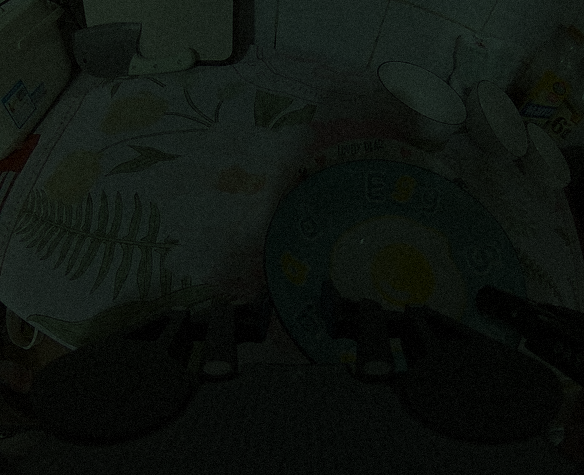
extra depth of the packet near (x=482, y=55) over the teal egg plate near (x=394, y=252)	7.1 centimetres
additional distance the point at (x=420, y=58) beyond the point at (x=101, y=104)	5.0 centimetres
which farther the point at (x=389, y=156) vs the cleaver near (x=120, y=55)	the cleaver near (x=120, y=55)
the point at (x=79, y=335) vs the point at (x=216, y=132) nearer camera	the point at (x=79, y=335)
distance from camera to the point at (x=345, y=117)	30.7 centimetres
